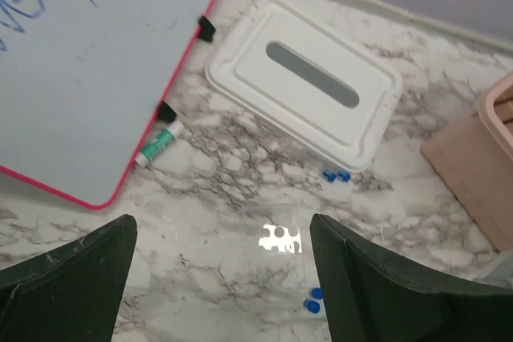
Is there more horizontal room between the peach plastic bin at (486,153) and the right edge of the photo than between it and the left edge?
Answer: No
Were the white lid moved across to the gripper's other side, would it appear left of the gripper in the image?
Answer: Yes
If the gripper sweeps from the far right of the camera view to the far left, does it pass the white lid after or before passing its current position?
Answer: Before
